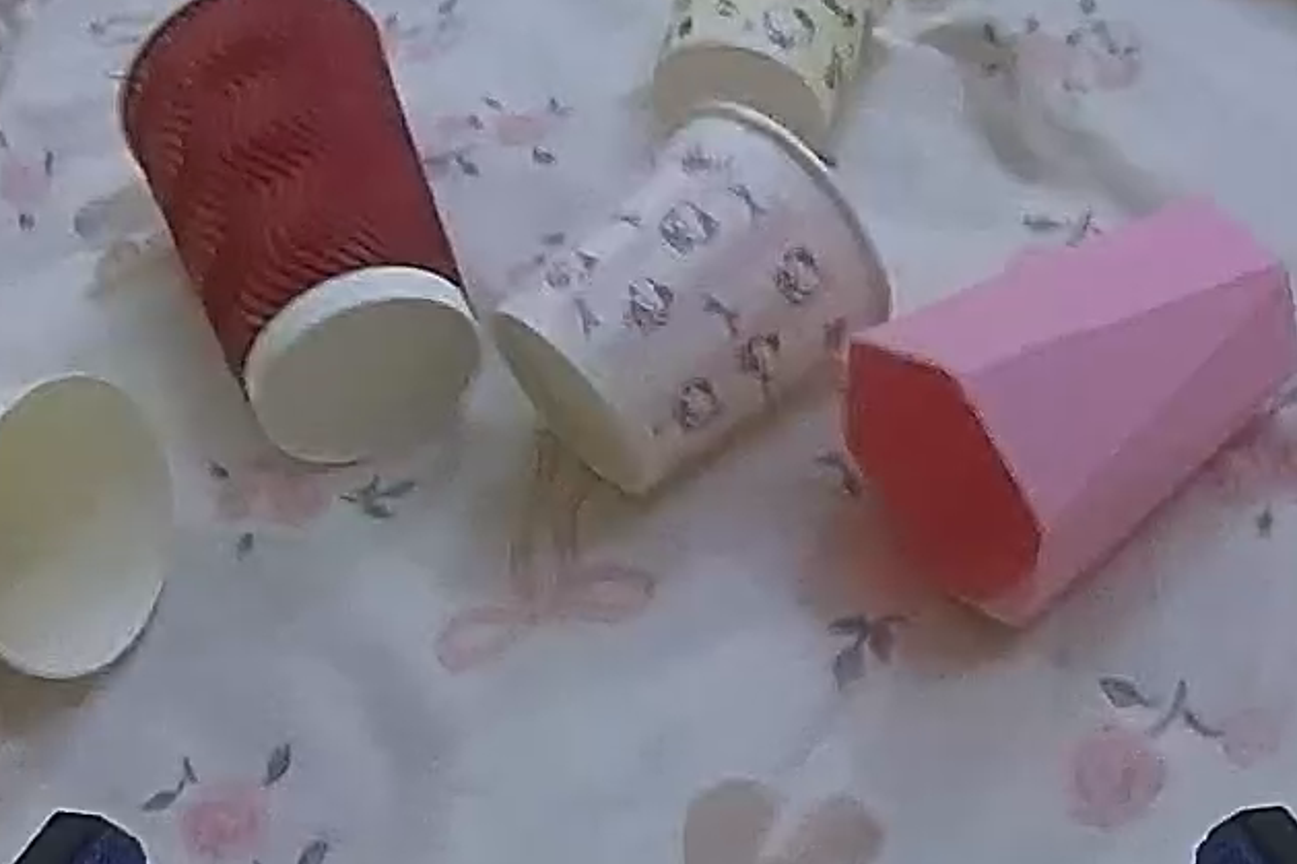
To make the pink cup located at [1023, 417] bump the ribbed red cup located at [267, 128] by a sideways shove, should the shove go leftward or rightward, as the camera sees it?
leftward
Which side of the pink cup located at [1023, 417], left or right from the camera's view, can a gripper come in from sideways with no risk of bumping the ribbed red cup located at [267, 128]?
right
